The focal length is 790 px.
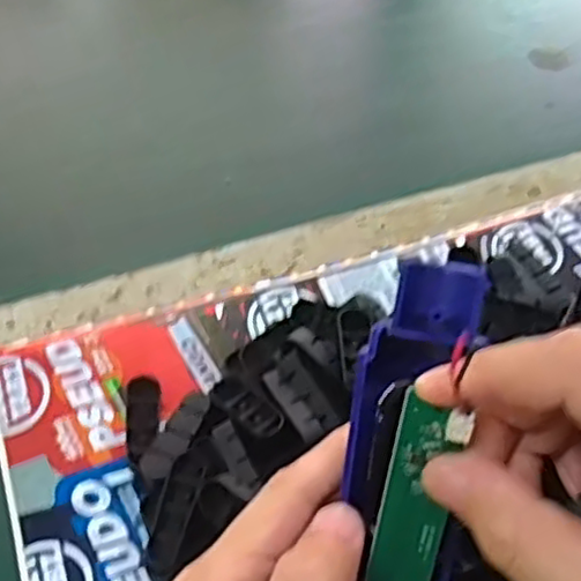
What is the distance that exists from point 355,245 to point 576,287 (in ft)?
0.417

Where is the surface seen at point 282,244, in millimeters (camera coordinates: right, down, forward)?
(-5, -27, 468)

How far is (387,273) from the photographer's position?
0.438m

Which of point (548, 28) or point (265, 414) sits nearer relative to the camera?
point (265, 414)

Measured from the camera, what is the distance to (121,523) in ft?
1.150

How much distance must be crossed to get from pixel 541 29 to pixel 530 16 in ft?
0.088

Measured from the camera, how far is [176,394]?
39.0 cm

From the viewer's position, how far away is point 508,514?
0.656ft

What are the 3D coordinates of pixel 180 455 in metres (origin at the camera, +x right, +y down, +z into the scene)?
(-0.048, 0.072, 0.344)

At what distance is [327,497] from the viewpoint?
0.241 metres

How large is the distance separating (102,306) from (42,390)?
69 millimetres

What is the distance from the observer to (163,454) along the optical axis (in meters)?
0.347

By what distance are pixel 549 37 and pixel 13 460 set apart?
0.493 m

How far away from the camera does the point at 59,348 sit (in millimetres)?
398

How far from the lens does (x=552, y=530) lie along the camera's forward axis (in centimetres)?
19.6

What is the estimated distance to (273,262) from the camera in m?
0.457

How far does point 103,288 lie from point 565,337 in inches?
12.27

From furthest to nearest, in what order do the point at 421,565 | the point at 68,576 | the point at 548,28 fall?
1. the point at 548,28
2. the point at 68,576
3. the point at 421,565

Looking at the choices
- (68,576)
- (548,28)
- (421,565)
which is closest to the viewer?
(421,565)

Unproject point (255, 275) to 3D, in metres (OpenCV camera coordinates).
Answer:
(-0.020, -0.008, 0.452)

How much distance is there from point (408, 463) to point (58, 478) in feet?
0.657

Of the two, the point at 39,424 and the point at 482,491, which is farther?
the point at 39,424

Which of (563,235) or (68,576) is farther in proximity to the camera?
(563,235)
